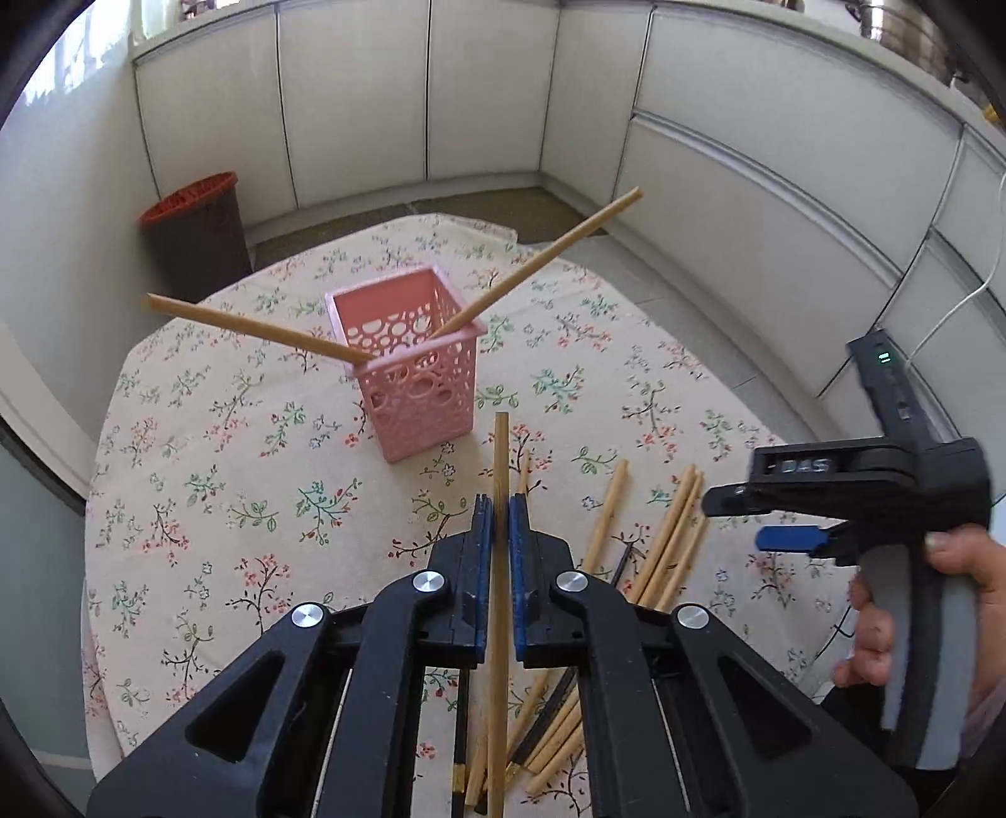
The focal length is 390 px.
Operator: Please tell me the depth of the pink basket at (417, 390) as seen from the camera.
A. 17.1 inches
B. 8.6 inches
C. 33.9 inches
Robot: B. 8.6 inches
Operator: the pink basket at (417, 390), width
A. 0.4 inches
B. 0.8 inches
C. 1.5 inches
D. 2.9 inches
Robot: D. 2.9 inches
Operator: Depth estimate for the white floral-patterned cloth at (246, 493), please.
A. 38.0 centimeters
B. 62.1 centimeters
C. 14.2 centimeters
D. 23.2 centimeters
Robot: D. 23.2 centimeters
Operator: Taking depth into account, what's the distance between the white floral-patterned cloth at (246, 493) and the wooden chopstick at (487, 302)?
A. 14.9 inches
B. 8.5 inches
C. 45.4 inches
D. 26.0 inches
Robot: B. 8.5 inches
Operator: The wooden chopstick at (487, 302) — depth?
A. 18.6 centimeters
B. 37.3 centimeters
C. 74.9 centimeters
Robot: A. 18.6 centimeters
